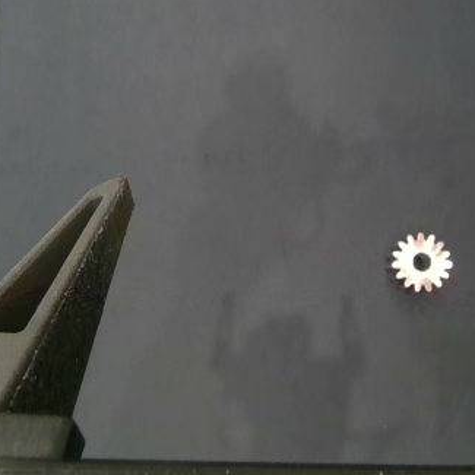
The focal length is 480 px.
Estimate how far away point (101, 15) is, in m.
0.486
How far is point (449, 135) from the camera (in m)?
0.453
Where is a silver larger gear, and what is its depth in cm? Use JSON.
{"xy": [423, 263], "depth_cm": 42.4}
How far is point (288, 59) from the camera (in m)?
0.472
